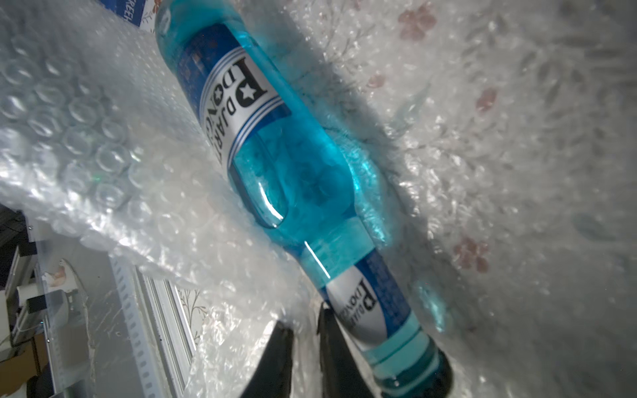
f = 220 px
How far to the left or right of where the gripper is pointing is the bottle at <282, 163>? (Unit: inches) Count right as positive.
-0.5
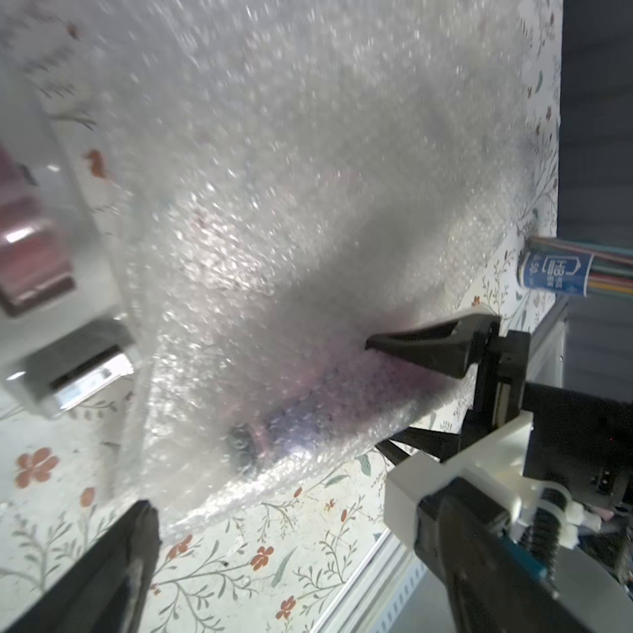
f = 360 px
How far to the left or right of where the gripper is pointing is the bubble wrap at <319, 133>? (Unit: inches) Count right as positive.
+0.7
